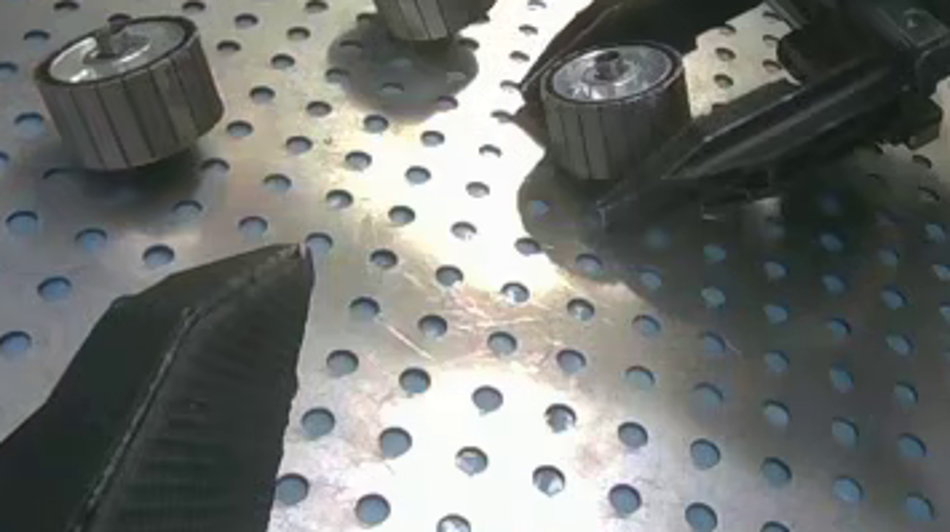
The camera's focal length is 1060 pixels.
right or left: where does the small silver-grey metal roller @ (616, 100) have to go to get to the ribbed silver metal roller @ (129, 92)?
Left.

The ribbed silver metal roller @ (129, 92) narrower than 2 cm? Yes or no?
No.

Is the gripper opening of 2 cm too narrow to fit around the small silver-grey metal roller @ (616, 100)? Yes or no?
Yes.

